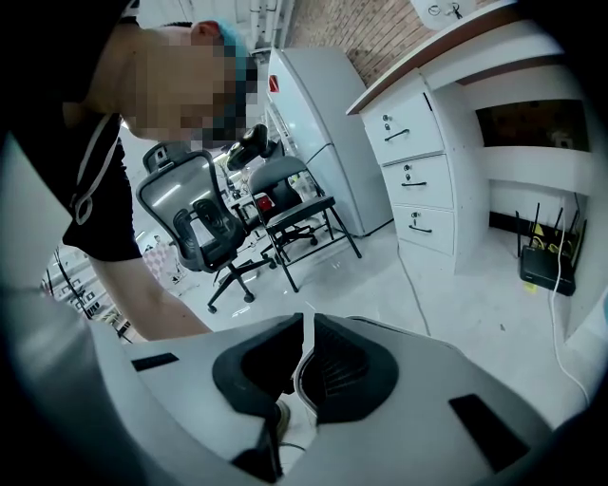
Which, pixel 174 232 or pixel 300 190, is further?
pixel 300 190

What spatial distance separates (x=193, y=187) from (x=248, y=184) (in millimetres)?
373

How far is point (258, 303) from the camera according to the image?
0.867 metres

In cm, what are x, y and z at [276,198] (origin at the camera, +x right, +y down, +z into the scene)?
(-24.7, -37.5, 113.3)

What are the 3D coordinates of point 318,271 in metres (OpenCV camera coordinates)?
(0.077, 0.174, 0.906)

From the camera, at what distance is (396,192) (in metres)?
0.548

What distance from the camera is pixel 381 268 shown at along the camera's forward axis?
0.675 metres

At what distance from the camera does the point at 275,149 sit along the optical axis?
1251mm

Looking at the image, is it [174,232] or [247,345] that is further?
[174,232]

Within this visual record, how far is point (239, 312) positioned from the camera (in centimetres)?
84.8

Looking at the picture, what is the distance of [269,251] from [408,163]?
4.820 ft

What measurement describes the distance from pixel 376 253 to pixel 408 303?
386 mm

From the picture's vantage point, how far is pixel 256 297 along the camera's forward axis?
3.061 feet

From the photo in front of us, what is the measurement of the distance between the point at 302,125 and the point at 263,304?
1243 millimetres

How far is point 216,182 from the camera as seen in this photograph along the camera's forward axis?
78.1cm

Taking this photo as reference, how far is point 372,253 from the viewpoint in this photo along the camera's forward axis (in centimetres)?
80.7

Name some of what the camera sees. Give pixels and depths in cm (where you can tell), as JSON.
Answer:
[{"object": "tabletop", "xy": [457, 43]}, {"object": "tall white fridge", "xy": [318, 132], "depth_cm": 74.2}, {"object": "pale floor", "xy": [380, 276], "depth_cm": 62.7}, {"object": "dark four-legged chair", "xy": [291, 195], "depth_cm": 124.3}, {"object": "black mesh office chair", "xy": [189, 219]}, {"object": "black router", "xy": [545, 266]}]

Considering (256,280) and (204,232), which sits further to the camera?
(256,280)
